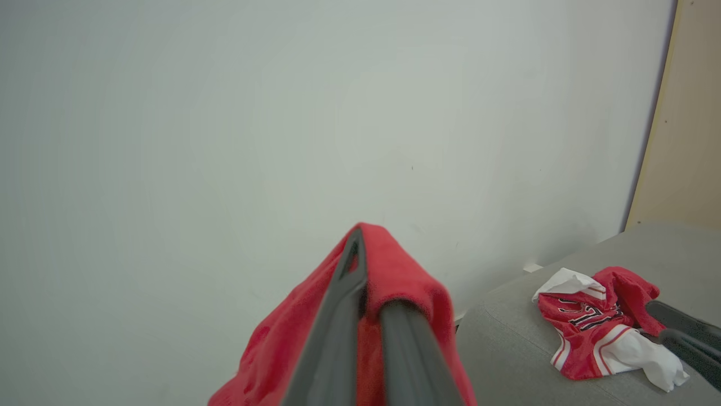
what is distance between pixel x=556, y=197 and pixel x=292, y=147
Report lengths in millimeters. Approximately 1013 millimeters
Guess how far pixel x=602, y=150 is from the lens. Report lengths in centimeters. Approximately 110.9 centimeters
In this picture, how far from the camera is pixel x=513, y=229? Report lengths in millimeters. Approximately 958 millimeters
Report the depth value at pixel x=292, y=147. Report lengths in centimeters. Approximately 54.1 centimeters
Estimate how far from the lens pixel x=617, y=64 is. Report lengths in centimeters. Approximately 99.4 centimeters
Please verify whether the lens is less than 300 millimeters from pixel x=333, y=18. No
